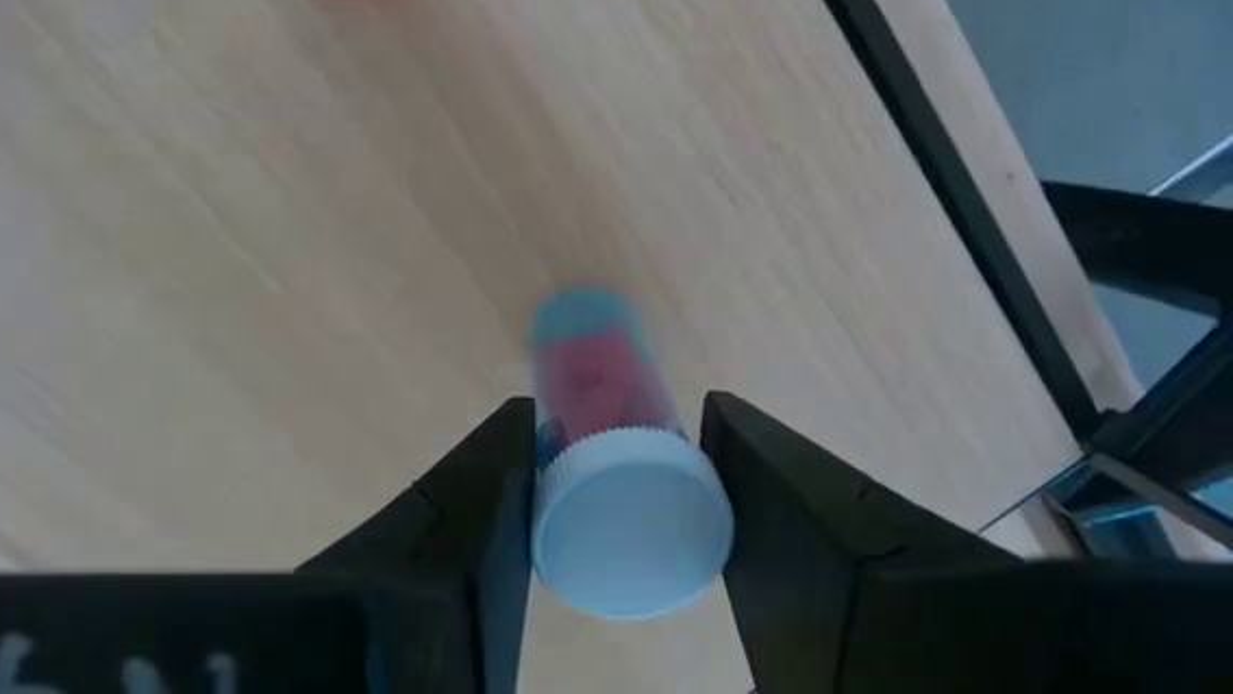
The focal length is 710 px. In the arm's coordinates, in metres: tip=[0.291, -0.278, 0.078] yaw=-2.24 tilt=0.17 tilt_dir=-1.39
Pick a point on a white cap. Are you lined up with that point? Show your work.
White cap: at (631, 512)
Spot straight below the gripper: (615, 423)
Gap right in the image: about -0.004 m
Gap up in the image: about 0.000 m
Image right, in the arm's axes = (cos(yaw), sin(yaw)) = (cos(-2.24), sin(-2.24)) = (-0.620, -0.784)
Image up, in the arm's axes = (-sin(yaw), cos(yaw)) = (0.784, -0.620)
Move = gap right * image right + gap up * image up = -0.004 * (-0.620, -0.784) + 0.000 * (0.784, -0.620) = (0.002, 0.003) m
Target = tip + move = (0.291, -0.278) + (0.002, 0.003) = (0.293, -0.275) m
Distance to move = sqrt(0.002^2 + 0.003^2) = 0.004 m
Lined up (within 0.02 m)? 0.004 < 0.02, so yes
